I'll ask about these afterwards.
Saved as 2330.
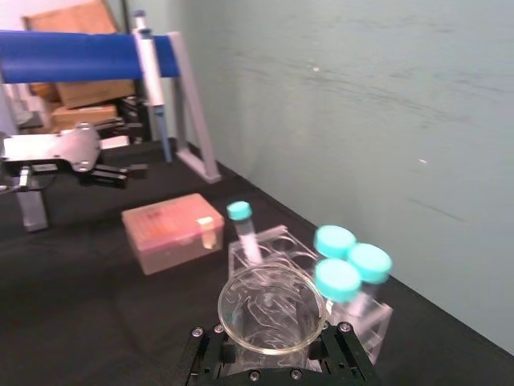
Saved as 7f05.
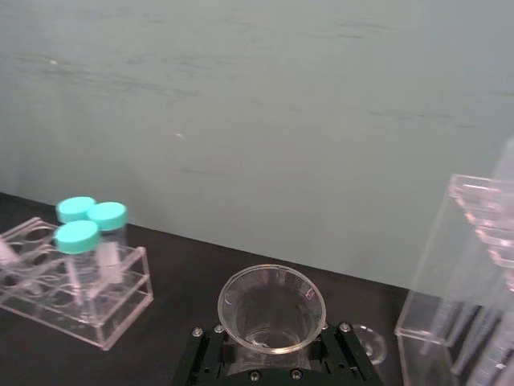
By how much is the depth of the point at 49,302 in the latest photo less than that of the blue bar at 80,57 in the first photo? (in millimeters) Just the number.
147

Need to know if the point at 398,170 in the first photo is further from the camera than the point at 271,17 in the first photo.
no

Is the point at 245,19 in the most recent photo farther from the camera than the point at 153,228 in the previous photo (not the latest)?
yes

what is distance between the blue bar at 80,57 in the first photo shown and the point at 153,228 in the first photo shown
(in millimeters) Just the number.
284

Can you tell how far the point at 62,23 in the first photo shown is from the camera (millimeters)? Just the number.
1608

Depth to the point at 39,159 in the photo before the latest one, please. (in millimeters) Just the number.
340

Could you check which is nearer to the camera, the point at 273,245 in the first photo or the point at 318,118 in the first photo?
point at 273,245 in the first photo

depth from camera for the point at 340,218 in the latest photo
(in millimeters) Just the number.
672

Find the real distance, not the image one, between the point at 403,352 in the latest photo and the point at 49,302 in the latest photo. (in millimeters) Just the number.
360

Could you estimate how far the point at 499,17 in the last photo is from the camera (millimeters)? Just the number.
449

